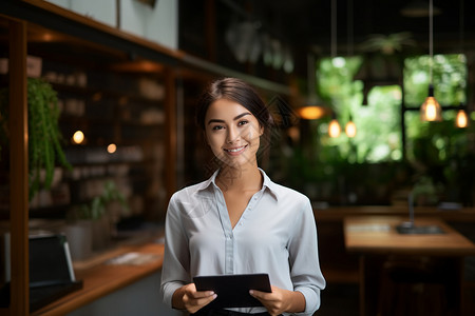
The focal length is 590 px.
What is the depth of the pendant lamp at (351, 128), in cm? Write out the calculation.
Endpoints: (349, 117), (349, 137)
Actual size ≈ 20.8 cm
Size in the image = 137 - 117 = 20 px
Distance from the camera = focal length × actual size / size in the image = 590 × 20.8 / 20 = 613.6 cm
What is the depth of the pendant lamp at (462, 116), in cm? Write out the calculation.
Endpoints: (462, 105), (462, 128)
Actual size ≈ 21.5 cm
Size in the image = 128 - 105 = 23 px
Distance from the camera = focal length × actual size / size in the image = 590 × 21.5 / 23 = 551.5 cm
